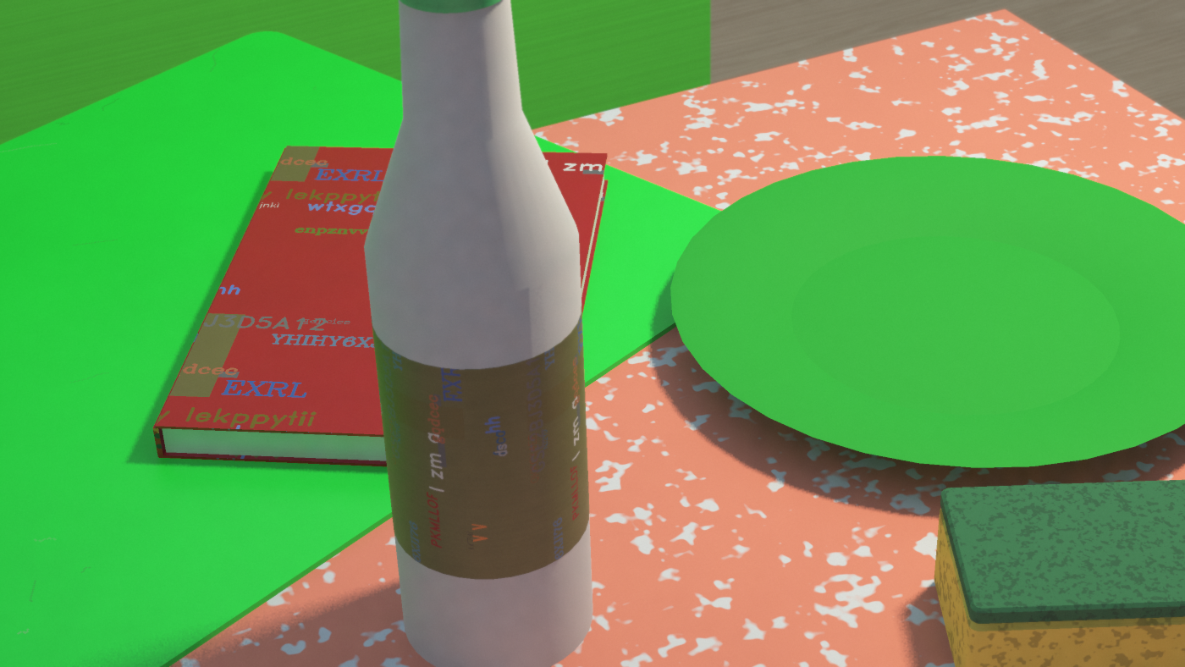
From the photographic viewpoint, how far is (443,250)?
0.543 m

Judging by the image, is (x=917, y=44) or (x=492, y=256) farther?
(x=917, y=44)

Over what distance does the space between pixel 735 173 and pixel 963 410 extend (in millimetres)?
198

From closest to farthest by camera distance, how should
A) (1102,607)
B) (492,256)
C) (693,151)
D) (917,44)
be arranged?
(492,256), (1102,607), (693,151), (917,44)

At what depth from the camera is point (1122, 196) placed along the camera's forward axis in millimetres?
818

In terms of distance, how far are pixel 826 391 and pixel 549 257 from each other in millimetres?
199

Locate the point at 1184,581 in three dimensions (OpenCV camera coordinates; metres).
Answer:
(0.172, 0.072, 0.594)

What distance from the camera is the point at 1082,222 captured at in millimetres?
811

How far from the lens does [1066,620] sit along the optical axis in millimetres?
589

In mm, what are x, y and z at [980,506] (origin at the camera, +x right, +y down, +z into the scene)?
(119, 53, 626)

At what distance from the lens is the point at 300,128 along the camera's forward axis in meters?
0.920

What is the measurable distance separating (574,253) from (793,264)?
0.250 m

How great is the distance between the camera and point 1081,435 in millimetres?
691

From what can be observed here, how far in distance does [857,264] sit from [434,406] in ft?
0.924

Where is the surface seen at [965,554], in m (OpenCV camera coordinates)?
(0.111, 0.066, 0.607)

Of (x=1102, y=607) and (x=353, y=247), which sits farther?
(x=353, y=247)

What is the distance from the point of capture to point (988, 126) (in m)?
0.908

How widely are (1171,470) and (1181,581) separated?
0.363 feet

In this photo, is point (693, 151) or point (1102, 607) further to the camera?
point (693, 151)

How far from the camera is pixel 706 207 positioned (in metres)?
0.851

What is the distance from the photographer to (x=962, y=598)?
0.602 m

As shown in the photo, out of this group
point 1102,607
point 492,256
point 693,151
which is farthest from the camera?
point 693,151

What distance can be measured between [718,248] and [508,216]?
0.263 metres
